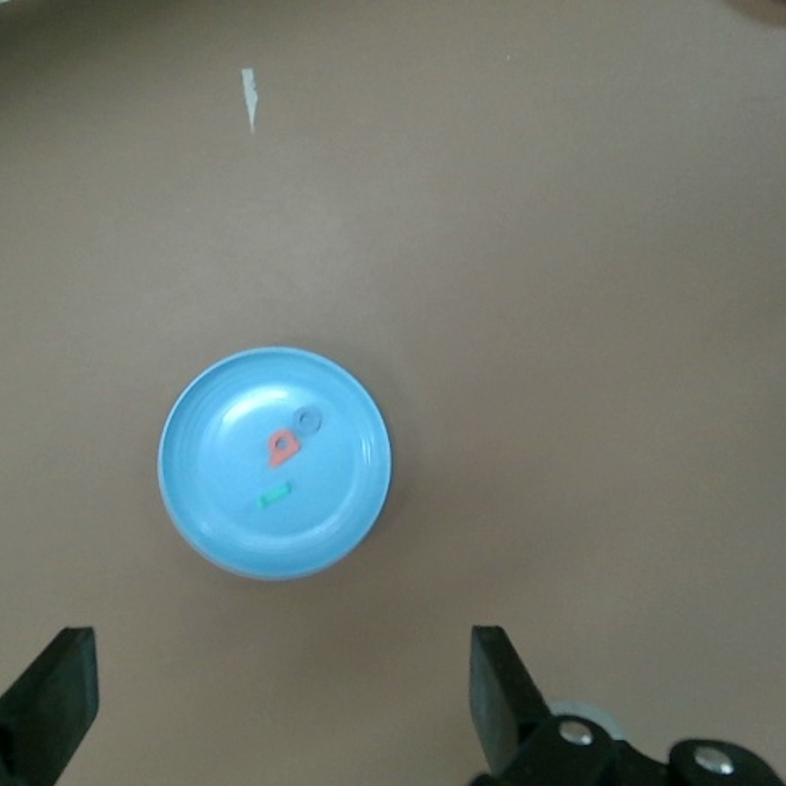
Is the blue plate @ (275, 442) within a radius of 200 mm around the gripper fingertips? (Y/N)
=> N
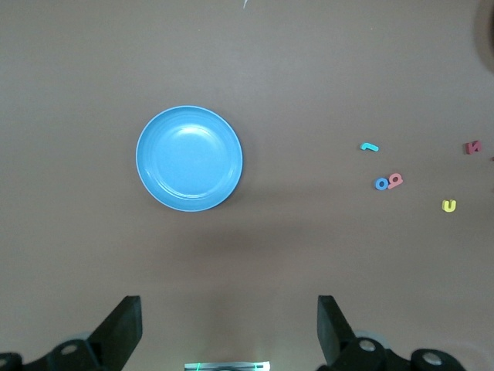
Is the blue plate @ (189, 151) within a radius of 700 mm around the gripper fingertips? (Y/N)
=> Y
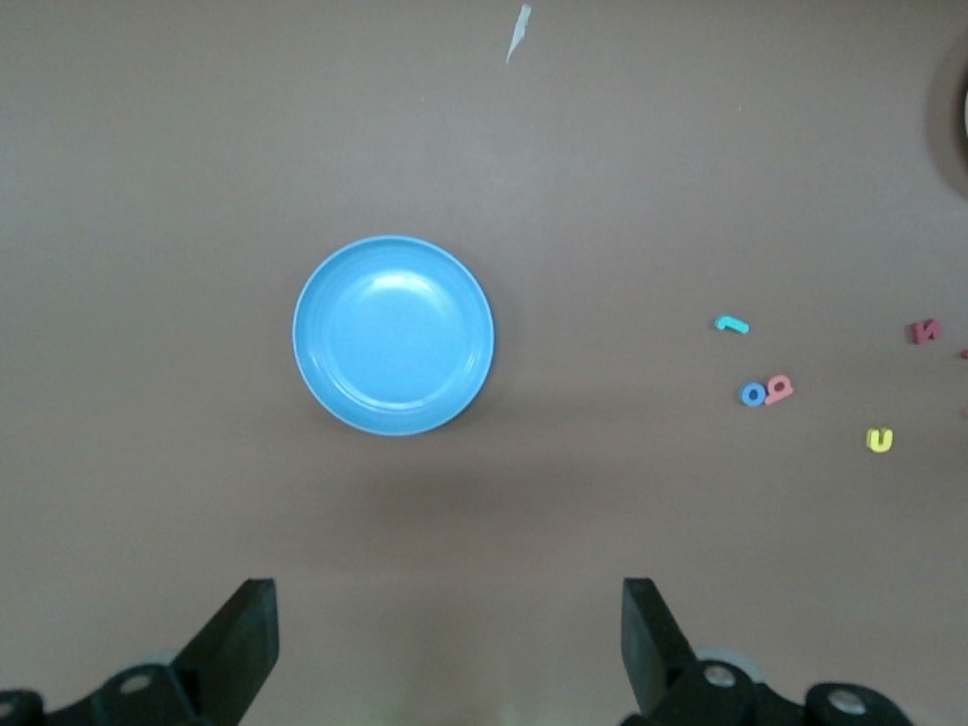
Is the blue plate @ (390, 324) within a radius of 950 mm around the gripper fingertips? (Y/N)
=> Y
